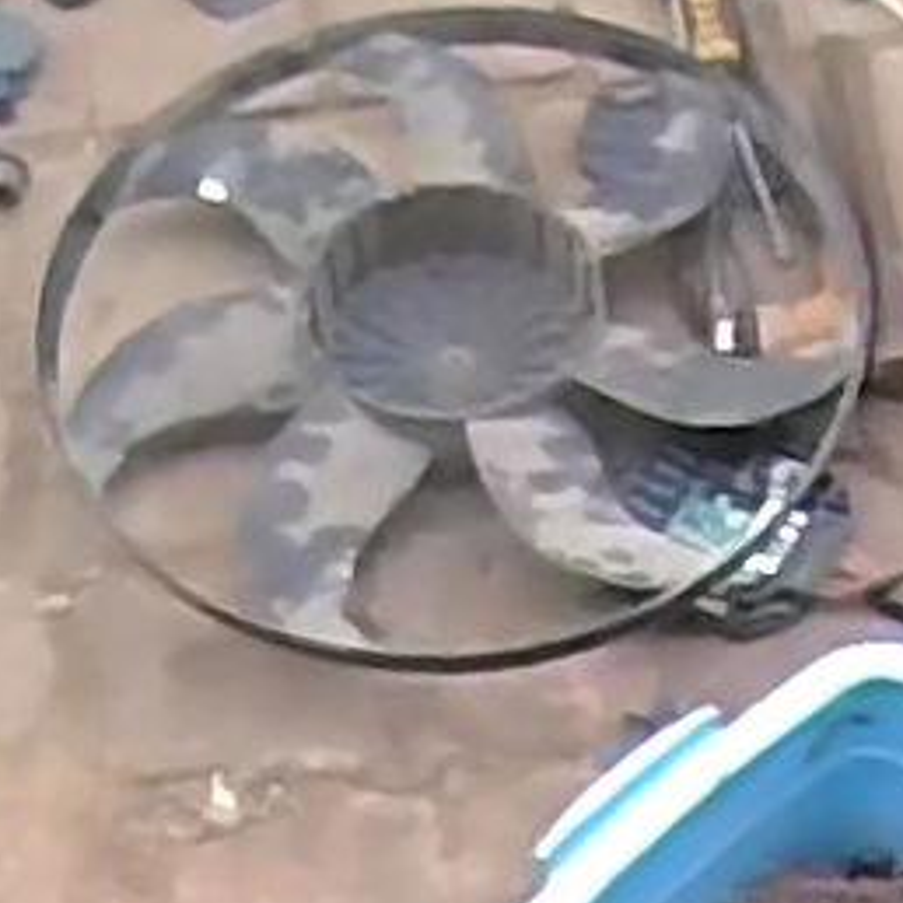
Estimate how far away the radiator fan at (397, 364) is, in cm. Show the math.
Opposite edges: (36, 339), (870, 339)
Actual size ≈ 37.5 cm
Apparent size = 870 - 36 = 834 px
Focal length ≈ 2270 px
Depth = focal length * actual size / apparent size = 2270 * 37.5 / 834 = 102.1 cm
